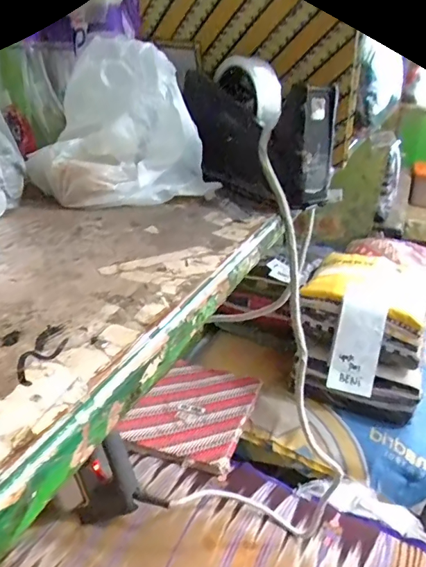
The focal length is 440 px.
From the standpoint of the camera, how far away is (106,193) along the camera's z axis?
1.226 feet

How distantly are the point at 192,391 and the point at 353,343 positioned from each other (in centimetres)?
35.1

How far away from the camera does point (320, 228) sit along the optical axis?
158.8 cm

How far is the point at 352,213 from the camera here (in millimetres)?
1673

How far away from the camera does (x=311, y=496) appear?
72.6 centimetres

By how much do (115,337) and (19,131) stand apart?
291 millimetres

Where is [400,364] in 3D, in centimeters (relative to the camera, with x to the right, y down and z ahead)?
(35.5, 15.3, 83.9)

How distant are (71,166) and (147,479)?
52.0 cm

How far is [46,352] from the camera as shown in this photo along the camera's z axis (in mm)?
202

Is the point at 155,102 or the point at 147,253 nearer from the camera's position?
the point at 147,253

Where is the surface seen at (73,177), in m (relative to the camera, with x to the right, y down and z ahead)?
(-0.115, -0.088, 0.367)

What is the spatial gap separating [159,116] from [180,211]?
84mm

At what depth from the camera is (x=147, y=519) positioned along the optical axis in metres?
0.633

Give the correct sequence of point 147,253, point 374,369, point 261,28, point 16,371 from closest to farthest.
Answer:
point 16,371 < point 147,253 < point 261,28 < point 374,369

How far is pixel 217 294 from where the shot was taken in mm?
287

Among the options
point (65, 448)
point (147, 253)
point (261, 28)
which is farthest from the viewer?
point (261, 28)

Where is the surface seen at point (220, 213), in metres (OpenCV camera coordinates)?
(0.007, -0.061, 0.386)

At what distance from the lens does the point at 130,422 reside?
824mm

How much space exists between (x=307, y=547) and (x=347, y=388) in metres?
0.298

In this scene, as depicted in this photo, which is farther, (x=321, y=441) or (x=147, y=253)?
(x=321, y=441)

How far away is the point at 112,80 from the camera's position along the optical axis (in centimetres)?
38.3

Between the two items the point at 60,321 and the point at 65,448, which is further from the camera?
the point at 60,321

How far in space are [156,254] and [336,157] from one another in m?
0.345
